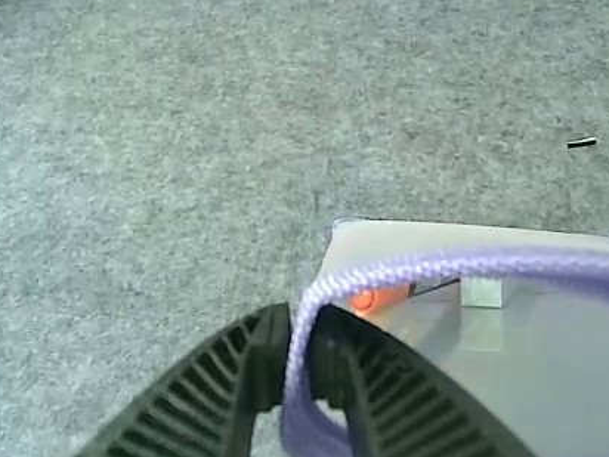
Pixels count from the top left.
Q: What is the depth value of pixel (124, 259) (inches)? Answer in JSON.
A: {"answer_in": 10.7}
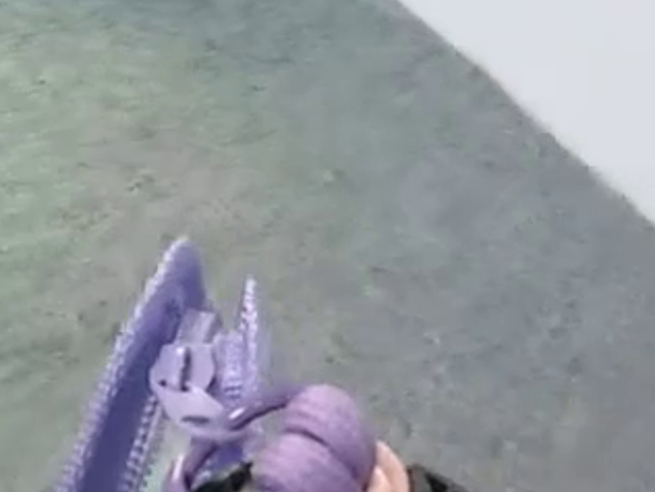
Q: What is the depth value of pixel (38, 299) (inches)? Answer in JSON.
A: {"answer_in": 16.3}
